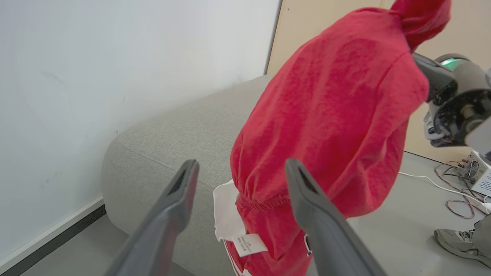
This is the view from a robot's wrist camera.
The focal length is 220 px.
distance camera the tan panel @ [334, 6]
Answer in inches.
45.7 inches
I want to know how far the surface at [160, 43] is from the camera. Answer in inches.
26.0 inches
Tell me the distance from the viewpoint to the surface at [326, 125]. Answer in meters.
0.150 meters
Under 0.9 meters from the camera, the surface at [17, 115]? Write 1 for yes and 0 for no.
1
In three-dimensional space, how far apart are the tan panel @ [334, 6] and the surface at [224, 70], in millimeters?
675 millimeters
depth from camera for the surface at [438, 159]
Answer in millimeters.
1329 millimeters
